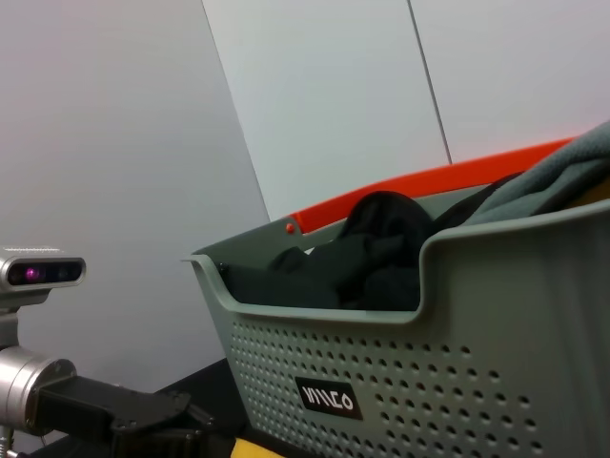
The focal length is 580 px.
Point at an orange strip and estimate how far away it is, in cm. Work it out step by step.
Location: (483, 171)
Edges: (429, 170), (436, 193)
Size in the image = sqrt((436 - 429)^2 + (193 - 170)^2) = 24 px
Actual size: about 2.3 cm
Depth = focal length * actual size / size in the image = 580 * 2.3 / 24 = 55.6 cm
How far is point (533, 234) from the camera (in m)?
0.218
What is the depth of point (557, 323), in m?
0.226
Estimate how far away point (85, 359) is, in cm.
68.6
